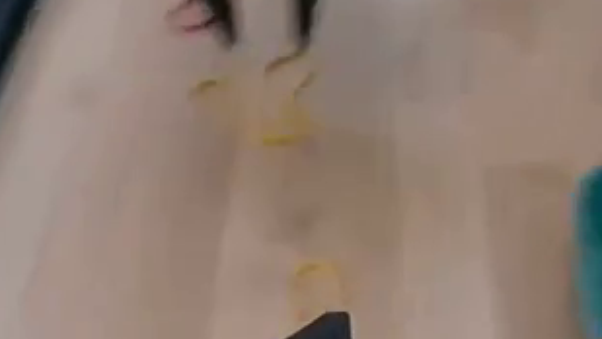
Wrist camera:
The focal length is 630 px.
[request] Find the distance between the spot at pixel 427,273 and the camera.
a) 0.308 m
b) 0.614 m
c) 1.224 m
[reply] a)
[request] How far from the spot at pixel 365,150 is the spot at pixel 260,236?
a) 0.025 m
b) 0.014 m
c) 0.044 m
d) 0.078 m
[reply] d)
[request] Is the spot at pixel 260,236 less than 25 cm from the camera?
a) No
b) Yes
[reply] a)
